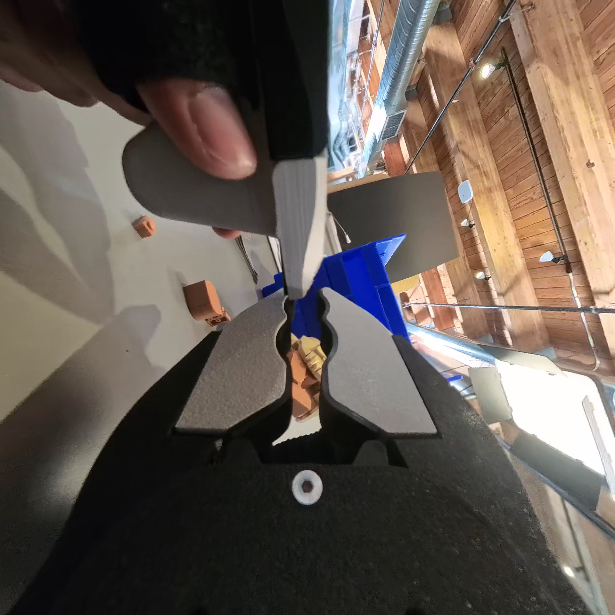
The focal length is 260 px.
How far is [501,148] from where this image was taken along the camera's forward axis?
3104mm

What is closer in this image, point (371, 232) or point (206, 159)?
point (206, 159)

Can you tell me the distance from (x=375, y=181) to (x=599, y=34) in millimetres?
2876

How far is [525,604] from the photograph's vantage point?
38 mm

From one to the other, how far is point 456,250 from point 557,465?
615mm

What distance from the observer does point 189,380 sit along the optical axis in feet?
0.248

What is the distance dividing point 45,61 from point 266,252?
0.467 metres

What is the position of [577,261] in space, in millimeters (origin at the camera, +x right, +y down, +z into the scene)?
(2746, -472, 2629)

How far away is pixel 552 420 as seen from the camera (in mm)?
611

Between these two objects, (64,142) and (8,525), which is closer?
(8,525)

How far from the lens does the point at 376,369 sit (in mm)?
81

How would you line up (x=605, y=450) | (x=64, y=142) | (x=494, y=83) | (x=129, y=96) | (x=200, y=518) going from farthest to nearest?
1. (x=494, y=83)
2. (x=605, y=450)
3. (x=64, y=142)
4. (x=129, y=96)
5. (x=200, y=518)

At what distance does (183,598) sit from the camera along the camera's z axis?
0.037 m

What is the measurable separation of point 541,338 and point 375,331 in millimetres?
4361

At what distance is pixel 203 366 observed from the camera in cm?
8.0

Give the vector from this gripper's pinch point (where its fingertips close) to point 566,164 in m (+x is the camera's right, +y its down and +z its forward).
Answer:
(2.091, -1.150, 1.942)

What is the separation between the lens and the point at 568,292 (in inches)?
111.56

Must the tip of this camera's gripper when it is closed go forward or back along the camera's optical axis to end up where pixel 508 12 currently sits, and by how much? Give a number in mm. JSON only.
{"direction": "forward", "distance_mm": 1804}

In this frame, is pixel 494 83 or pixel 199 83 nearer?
pixel 199 83

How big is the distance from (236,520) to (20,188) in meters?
0.127

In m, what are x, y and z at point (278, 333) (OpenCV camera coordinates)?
(-0.011, 0.010, 0.096)

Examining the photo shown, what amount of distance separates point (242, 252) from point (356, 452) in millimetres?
313

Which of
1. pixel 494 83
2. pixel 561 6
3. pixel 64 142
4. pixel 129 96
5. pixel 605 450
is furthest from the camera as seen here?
pixel 494 83

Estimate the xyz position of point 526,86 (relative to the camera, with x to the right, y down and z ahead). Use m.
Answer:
(2.184, -2.203, 2.578)

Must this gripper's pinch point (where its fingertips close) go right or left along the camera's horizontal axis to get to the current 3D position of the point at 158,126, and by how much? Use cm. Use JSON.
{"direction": "left", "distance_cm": 4.0}

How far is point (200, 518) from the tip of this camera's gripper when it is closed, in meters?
0.110

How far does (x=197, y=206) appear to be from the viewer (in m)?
0.080
